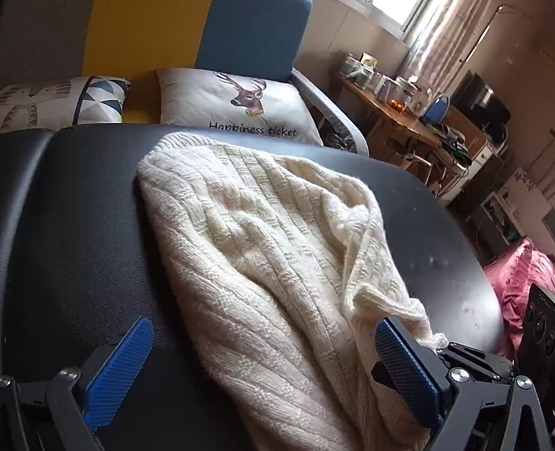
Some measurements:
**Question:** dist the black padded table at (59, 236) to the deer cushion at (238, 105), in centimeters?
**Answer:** 61.9cm

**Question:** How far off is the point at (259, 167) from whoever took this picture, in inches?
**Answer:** 14.5in

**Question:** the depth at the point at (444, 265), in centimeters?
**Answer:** 46.1cm

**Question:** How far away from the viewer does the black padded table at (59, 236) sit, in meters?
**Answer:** 0.208m

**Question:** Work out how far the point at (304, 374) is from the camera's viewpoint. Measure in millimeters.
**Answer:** 189mm

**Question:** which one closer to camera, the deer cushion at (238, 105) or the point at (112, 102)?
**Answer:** the point at (112, 102)

